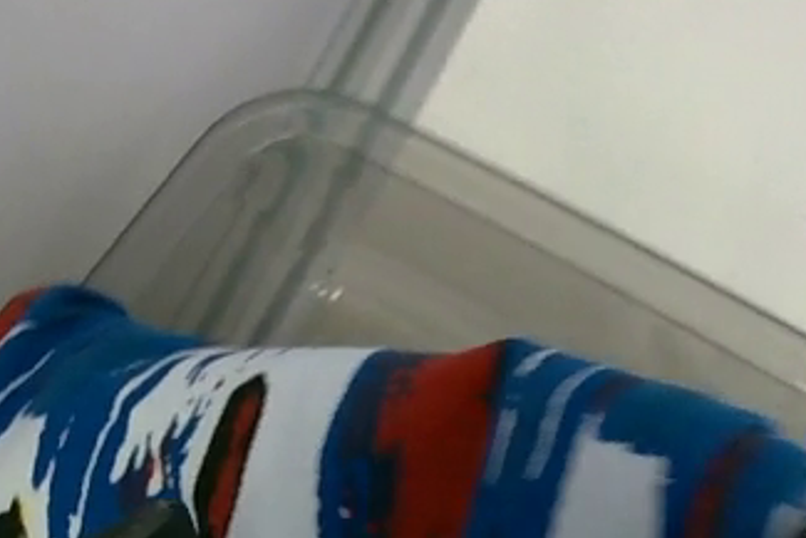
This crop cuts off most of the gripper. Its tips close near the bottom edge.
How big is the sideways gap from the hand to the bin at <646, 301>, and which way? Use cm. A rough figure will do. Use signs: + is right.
+6

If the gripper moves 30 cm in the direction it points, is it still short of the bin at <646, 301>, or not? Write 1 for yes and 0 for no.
0

